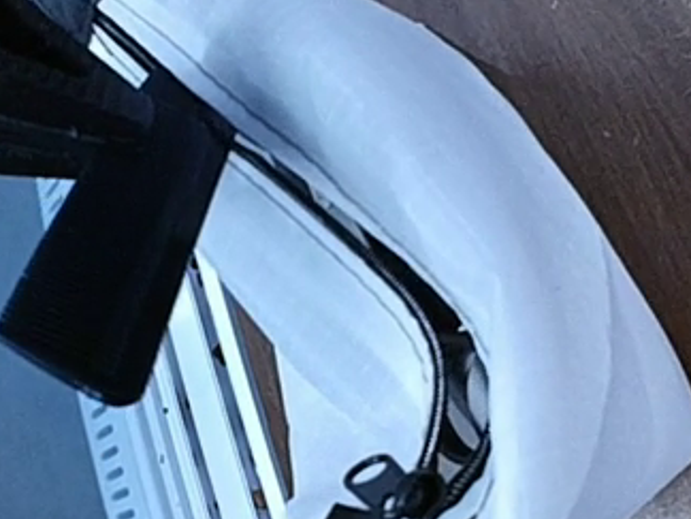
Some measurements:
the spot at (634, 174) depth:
0.19 m
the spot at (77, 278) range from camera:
0.09 m
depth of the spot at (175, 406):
0.31 m
